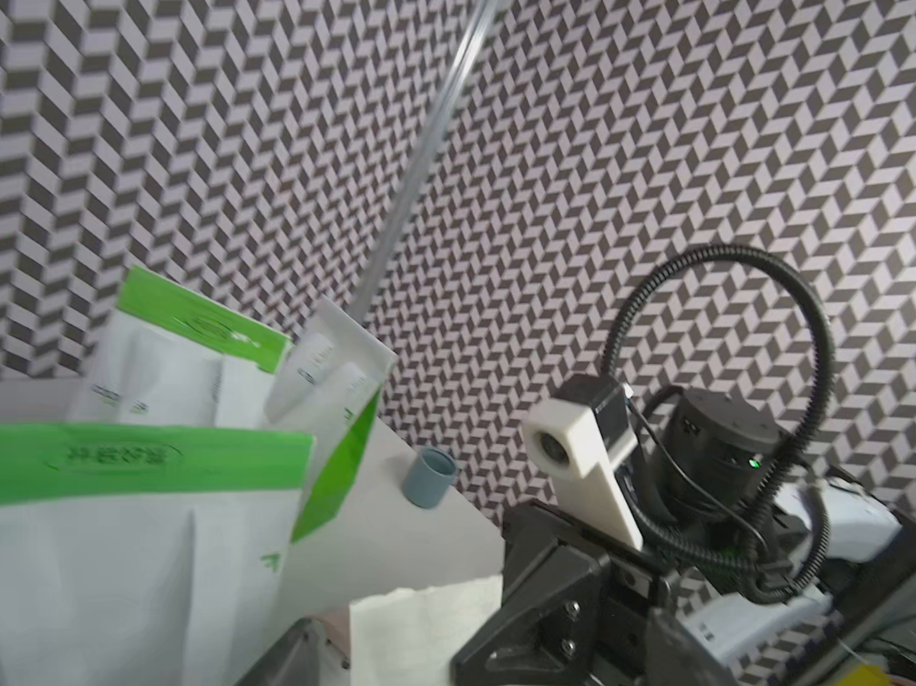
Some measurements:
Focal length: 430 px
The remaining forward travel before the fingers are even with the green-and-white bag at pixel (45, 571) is 7.0 centimetres.
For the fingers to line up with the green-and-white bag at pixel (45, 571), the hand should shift 18.2 centimetres left.
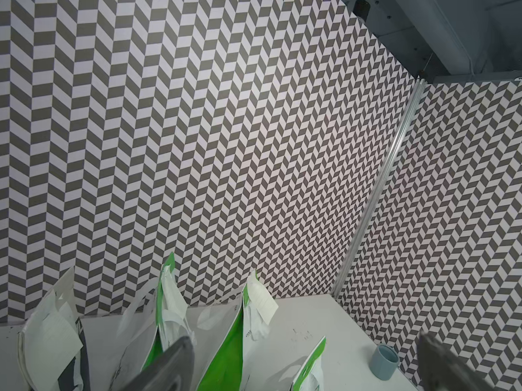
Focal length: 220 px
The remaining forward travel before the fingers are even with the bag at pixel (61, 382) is 11.6 centimetres.
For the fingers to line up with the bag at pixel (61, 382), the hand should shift 32.0 centimetres left.
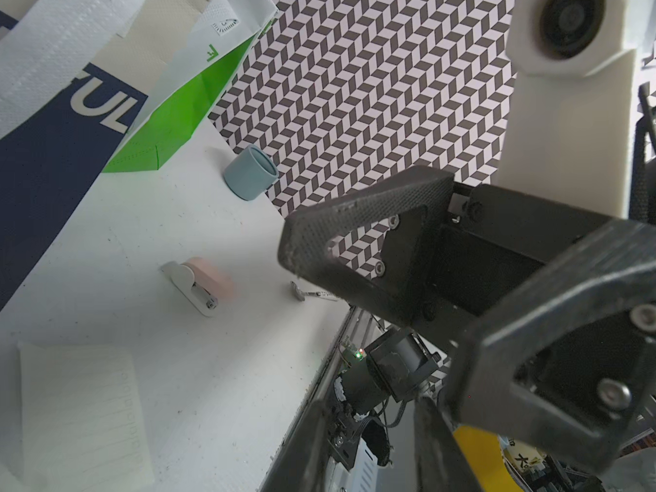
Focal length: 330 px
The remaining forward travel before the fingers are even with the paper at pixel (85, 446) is 6.9 centimetres.
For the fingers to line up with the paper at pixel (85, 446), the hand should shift 18.1 centimetres left.
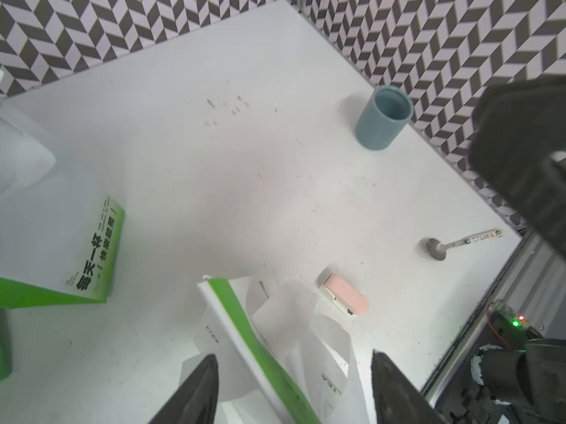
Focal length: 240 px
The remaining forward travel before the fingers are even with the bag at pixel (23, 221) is 11.2 centimetres.
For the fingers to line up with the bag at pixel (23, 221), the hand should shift 21.2 centimetres left.
